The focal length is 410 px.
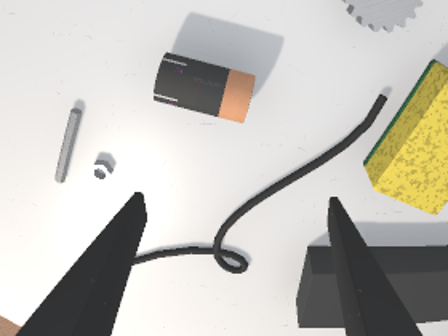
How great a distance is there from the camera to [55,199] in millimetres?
351

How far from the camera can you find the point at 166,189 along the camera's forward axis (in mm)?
331

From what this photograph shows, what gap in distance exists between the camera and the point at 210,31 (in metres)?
0.260

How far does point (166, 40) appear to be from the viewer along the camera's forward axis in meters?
0.266

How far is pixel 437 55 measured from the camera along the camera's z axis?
252 mm

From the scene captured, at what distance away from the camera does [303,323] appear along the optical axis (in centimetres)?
35.6

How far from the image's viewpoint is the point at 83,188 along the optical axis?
0.340 meters
